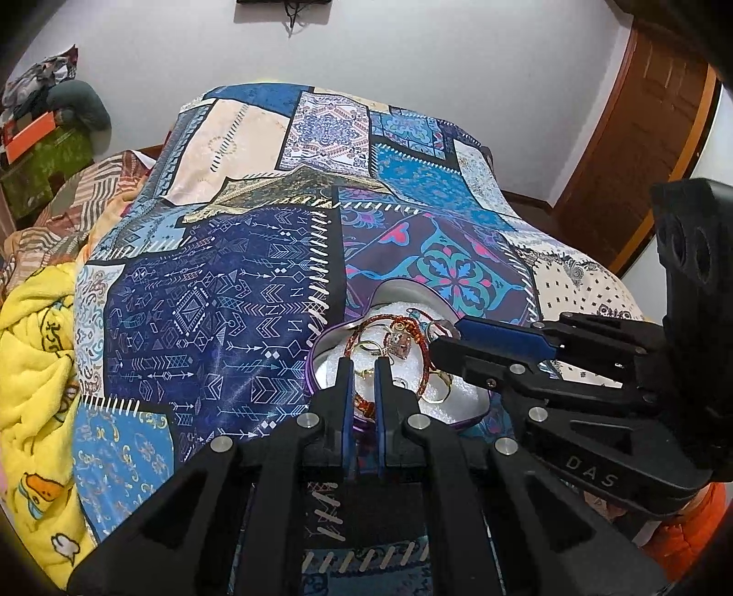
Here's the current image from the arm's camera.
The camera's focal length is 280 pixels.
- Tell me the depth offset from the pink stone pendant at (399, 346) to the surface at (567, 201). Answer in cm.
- 149.5 cm
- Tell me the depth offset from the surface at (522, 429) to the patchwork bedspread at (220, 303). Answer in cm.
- 8.8 cm
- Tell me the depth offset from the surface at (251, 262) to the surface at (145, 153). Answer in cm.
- 36.6 cm
